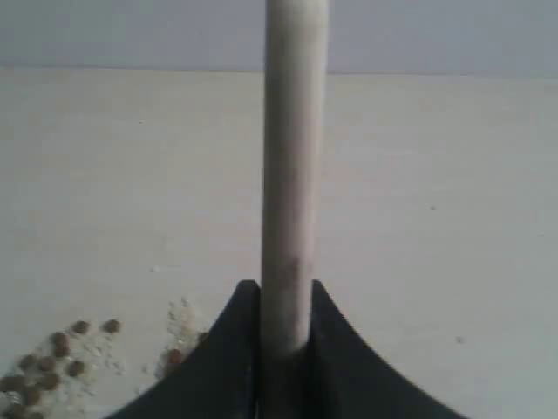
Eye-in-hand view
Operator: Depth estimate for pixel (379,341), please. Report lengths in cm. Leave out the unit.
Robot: 25.2
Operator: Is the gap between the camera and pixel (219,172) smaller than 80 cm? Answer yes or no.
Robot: yes
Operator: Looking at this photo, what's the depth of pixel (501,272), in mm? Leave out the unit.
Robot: 292
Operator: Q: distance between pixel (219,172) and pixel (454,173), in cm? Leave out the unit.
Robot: 20.4
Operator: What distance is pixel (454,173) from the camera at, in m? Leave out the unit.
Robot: 0.375
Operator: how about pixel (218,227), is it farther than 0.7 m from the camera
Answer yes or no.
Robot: no
